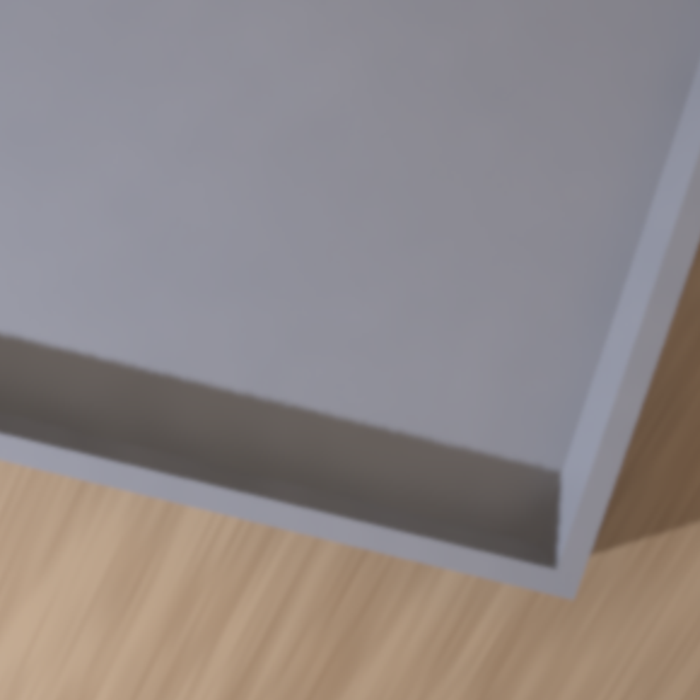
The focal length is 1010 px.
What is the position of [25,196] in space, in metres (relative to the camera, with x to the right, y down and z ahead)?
(-0.078, -0.037, 0.237)

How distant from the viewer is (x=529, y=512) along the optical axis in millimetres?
261

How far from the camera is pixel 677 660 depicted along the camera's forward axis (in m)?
0.274

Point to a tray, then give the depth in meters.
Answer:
[218,97], 0.237 meters

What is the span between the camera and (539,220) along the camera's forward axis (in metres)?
0.248

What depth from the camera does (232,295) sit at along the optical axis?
9.65 inches

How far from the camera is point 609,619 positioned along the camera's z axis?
271 mm

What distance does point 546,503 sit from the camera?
26.0cm

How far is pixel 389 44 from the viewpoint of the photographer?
0.781 feet

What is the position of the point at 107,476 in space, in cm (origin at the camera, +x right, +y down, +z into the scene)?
(-5.7, 3.0, 23.3)

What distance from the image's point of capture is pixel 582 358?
10.02 inches
